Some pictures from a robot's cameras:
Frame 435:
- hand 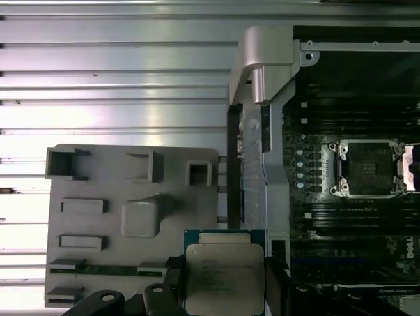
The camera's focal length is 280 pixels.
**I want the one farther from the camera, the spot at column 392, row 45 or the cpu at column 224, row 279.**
The spot at column 392, row 45

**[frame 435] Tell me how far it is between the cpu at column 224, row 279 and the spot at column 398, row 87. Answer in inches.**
12.2 inches

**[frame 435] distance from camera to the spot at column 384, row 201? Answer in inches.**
13.7 inches

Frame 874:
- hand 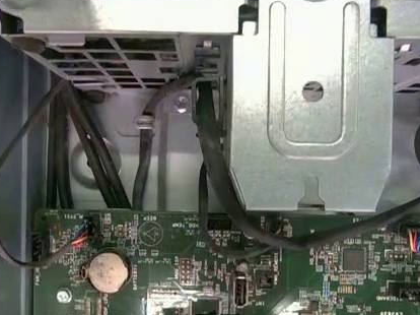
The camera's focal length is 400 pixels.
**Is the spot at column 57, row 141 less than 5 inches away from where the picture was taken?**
No

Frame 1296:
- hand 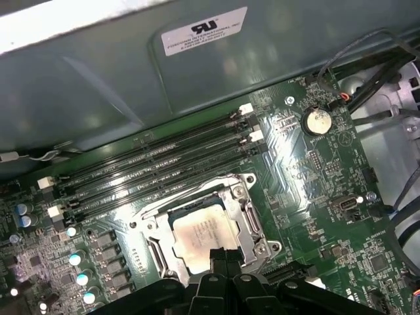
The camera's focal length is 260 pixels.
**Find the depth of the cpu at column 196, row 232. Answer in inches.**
7.5 inches

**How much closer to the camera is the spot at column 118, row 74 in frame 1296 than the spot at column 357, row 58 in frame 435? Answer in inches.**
5.0 inches

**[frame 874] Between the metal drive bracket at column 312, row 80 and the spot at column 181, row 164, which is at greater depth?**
The spot at column 181, row 164

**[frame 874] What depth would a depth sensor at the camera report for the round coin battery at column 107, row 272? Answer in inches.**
7.7 inches

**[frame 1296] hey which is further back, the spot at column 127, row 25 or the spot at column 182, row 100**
The spot at column 182, row 100

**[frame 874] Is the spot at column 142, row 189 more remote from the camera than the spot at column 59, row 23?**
Yes

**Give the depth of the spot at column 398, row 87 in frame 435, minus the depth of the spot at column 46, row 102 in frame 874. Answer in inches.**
5.1 inches

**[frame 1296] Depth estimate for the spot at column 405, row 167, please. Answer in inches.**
9.0 inches

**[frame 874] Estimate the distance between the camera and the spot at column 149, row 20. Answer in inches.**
4.9 inches

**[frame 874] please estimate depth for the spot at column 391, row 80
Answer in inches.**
4.8 inches

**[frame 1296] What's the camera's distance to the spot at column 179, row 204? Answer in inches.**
7.7 inches

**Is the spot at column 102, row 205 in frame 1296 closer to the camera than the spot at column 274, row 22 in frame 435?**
Yes

